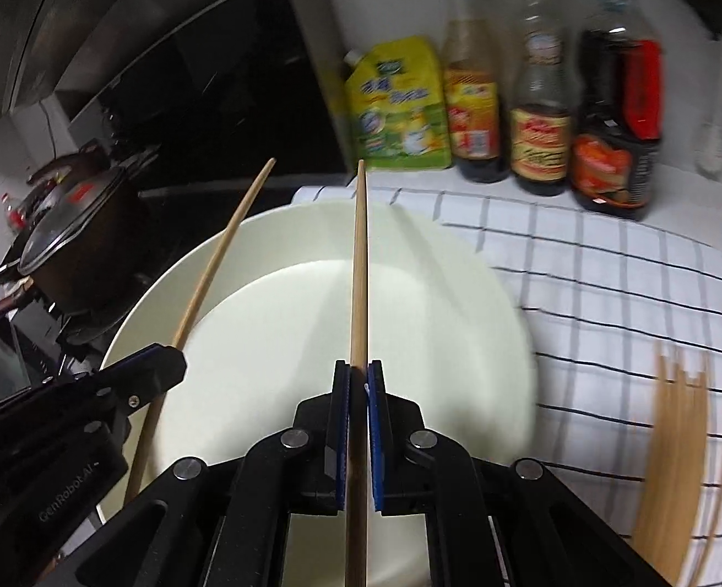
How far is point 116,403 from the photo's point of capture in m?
0.099

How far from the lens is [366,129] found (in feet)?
1.341

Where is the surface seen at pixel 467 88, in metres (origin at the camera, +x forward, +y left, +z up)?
(0.280, -0.106, 0.203)

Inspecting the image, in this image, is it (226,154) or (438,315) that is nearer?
(438,315)

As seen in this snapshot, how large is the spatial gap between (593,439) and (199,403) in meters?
0.281

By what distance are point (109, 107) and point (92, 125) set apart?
145mm

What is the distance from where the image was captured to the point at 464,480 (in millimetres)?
63

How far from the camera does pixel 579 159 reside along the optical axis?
0.272 m

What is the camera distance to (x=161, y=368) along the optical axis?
12.7 centimetres

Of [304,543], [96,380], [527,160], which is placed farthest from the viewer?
[527,160]

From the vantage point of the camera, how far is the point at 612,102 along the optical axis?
210 mm

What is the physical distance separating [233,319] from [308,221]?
0.105 metres

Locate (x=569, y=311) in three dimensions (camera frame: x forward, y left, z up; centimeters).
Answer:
(23.0, -16.4, -1.4)

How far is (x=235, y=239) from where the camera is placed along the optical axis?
275mm

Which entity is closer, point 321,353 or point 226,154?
point 321,353

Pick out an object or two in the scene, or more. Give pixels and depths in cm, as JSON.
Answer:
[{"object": "gridded cloth", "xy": [629, 278], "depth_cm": 22.7}]

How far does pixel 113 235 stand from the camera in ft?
0.947

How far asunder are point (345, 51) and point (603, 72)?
312 mm
